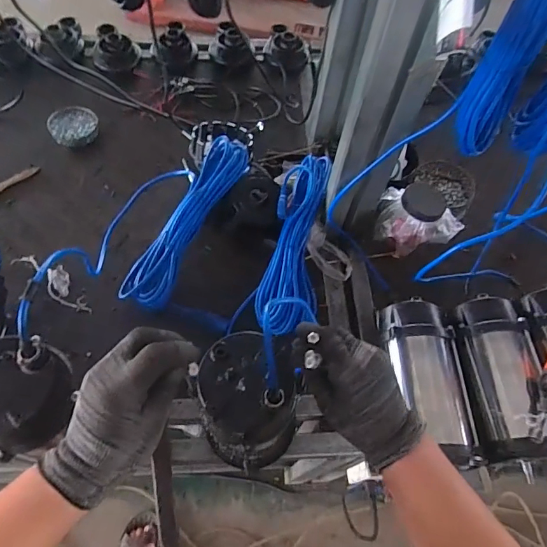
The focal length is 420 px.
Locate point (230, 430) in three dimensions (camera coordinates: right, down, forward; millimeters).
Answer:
(-48, 174, 466)

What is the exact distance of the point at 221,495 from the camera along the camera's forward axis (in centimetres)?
132.8

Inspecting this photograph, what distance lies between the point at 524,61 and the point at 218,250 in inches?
22.00

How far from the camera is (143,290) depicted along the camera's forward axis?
768mm

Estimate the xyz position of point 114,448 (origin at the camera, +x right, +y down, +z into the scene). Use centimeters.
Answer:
(-12.9, 14.2, 34.2)

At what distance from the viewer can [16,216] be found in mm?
867

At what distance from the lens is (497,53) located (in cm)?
48.4

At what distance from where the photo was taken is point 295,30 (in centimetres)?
250.3

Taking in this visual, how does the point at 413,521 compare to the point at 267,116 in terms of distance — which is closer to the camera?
the point at 413,521

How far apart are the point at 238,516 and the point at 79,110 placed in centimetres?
124.5

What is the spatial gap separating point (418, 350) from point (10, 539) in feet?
1.871

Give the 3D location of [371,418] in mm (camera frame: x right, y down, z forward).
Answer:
(93, 136, 396)

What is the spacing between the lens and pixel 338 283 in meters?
0.821

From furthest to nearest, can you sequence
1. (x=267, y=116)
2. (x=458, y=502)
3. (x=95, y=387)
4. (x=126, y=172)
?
(x=267, y=116), (x=126, y=172), (x=458, y=502), (x=95, y=387)

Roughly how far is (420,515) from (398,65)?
0.502 metres

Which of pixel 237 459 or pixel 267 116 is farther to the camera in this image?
pixel 267 116

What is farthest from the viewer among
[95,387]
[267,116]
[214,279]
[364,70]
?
[267,116]

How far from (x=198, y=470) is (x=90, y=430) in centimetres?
97.1

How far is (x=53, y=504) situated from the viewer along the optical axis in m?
0.331

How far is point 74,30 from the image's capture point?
1093mm

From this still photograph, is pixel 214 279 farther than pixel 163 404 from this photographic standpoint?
Yes

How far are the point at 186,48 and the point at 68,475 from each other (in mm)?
1088

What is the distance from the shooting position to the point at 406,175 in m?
0.965
